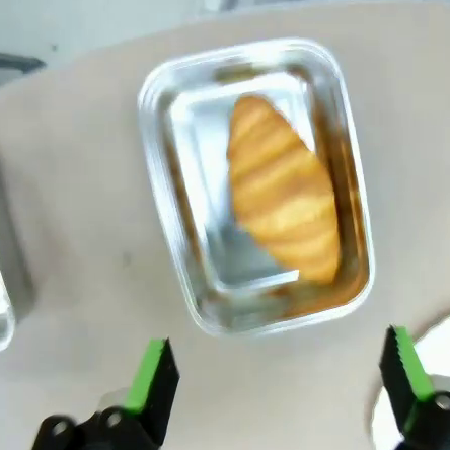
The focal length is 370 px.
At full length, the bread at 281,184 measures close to 116 mm.
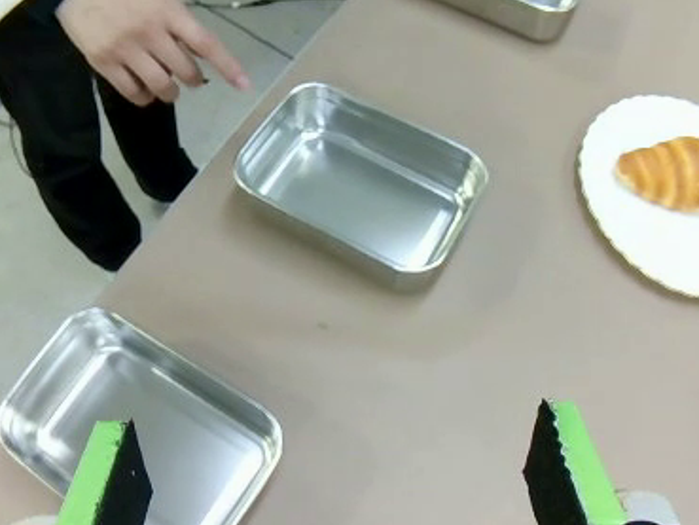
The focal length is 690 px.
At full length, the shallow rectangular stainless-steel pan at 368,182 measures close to 186 mm.
